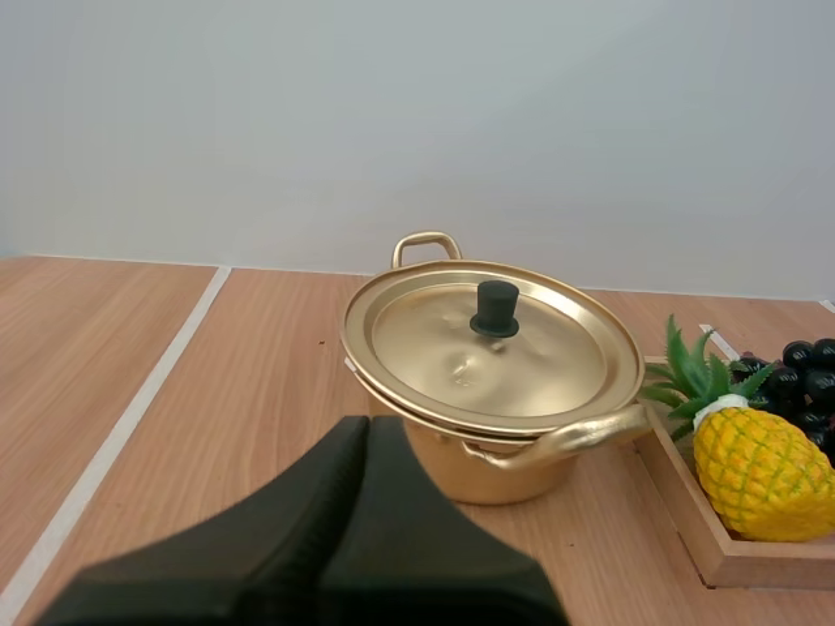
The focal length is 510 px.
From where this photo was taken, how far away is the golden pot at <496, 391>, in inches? 9.7 inches
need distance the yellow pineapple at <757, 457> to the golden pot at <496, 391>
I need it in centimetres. 12.7 centimetres
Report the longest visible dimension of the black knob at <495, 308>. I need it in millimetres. 33 millimetres
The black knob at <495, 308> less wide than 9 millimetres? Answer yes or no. no
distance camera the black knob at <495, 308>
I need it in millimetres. 276 millimetres
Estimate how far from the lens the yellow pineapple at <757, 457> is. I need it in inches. 9.4 inches
